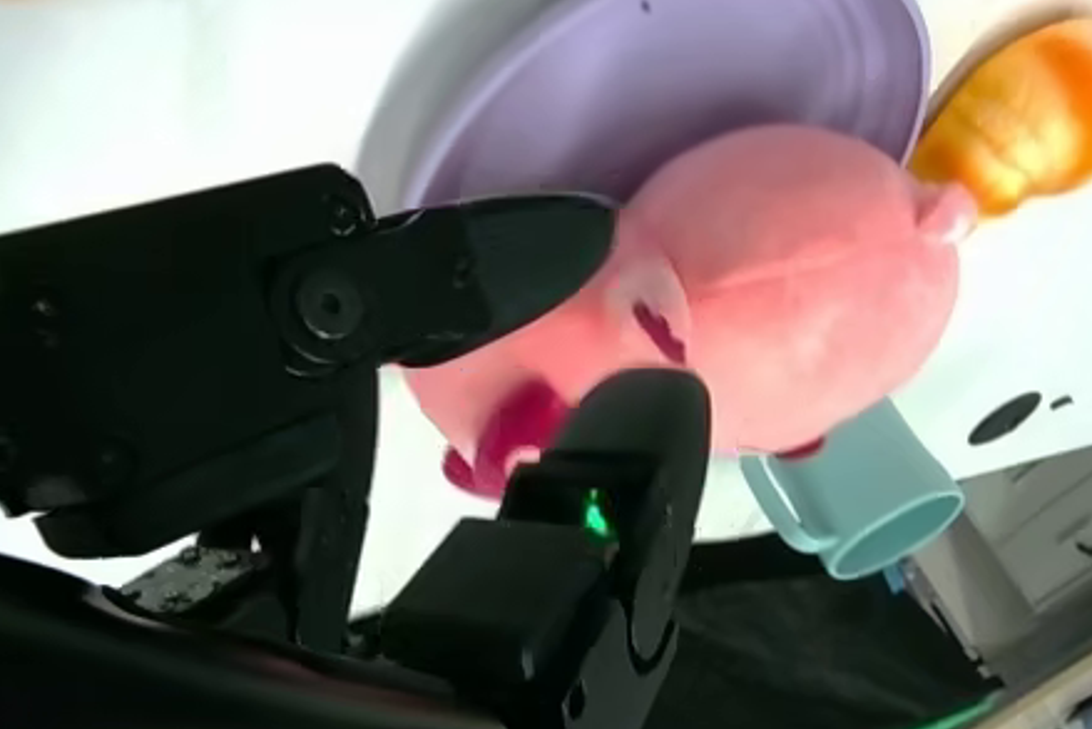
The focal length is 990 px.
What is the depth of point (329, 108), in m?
0.281
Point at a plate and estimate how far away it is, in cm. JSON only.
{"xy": [740, 68], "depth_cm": 31.6}
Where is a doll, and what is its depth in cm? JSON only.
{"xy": [789, 302], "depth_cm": 27.8}
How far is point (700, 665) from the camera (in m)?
0.963
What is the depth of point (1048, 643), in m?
2.045
